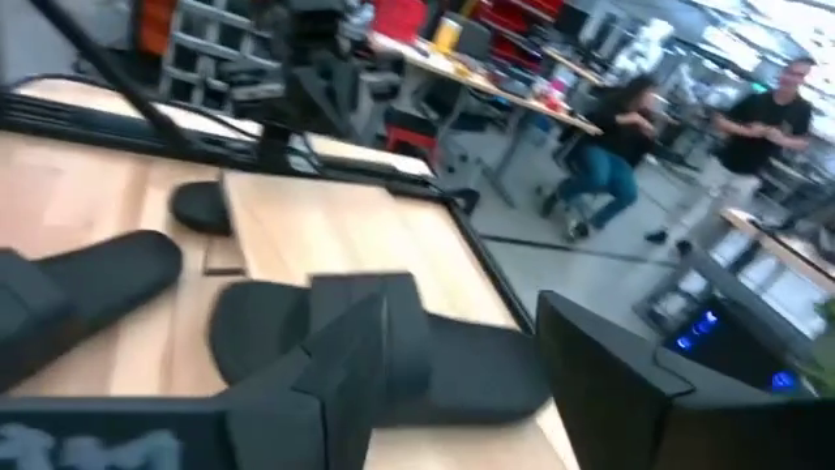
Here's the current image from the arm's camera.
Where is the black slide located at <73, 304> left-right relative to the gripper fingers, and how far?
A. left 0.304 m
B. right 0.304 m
A
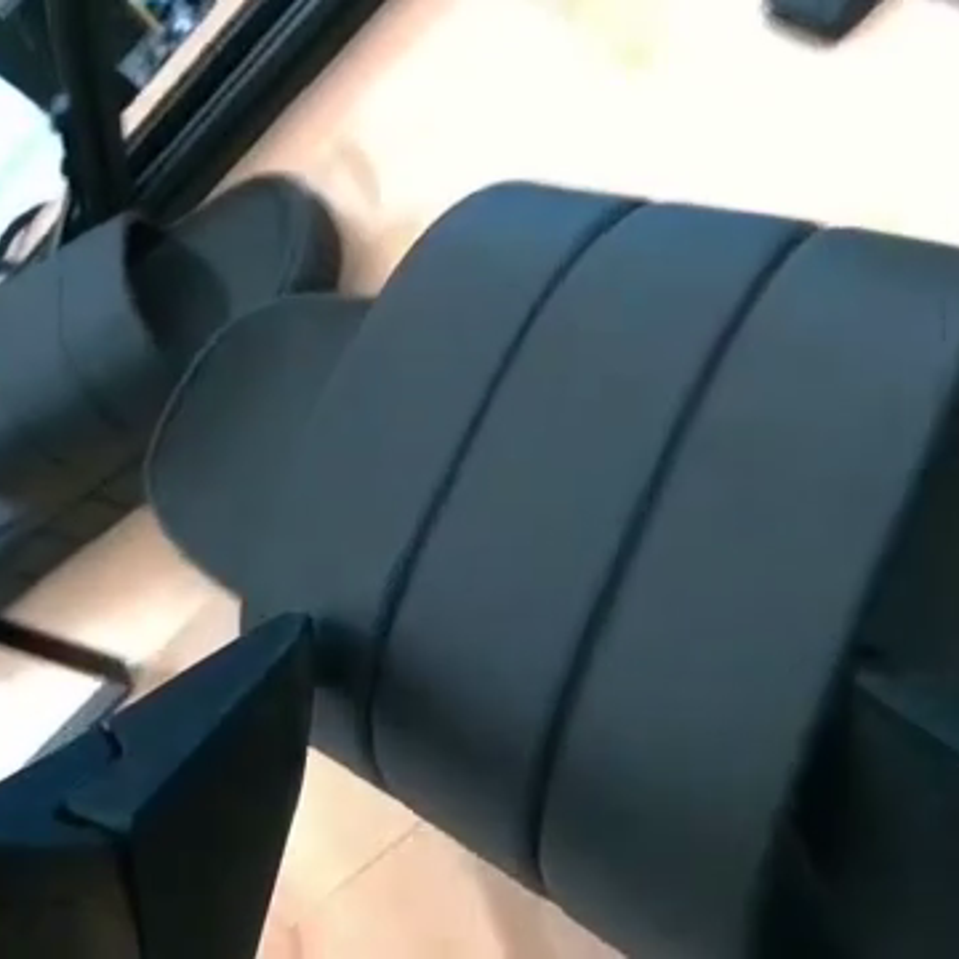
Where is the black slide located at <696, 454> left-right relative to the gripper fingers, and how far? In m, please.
right 0.016 m
